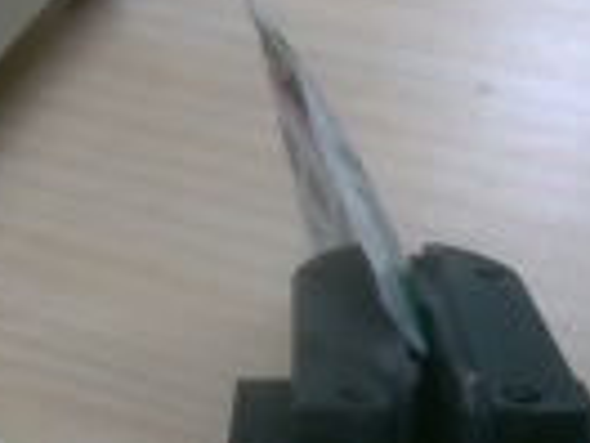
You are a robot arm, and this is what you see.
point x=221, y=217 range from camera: 20.4 centimetres
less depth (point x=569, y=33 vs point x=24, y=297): Point x=24, y=297
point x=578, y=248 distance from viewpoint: 19.1 centimetres
